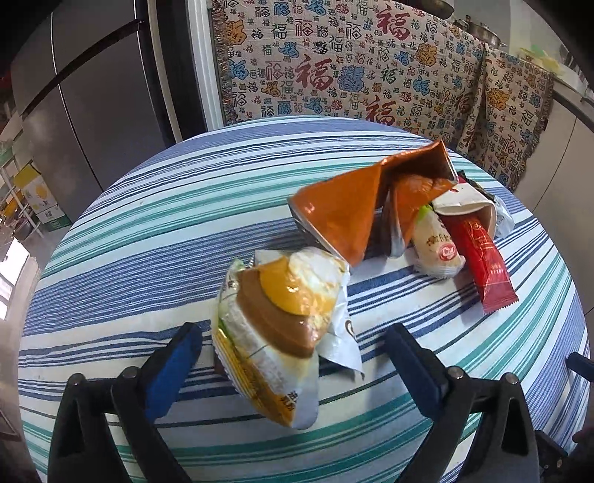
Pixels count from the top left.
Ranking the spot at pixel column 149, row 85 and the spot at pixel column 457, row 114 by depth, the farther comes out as the spot at pixel column 457, row 114.
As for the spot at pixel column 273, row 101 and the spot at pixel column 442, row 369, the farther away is the spot at pixel column 273, row 101.
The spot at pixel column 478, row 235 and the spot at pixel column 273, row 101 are 0.73 m apart.
